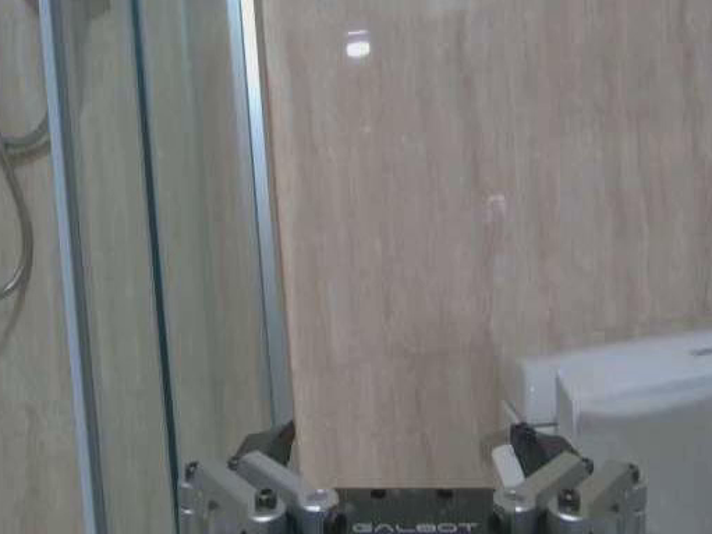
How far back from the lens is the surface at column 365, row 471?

78.2 cm

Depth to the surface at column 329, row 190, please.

84.3 cm

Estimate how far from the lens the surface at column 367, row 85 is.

82.9 cm

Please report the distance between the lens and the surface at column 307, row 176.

85.1 cm

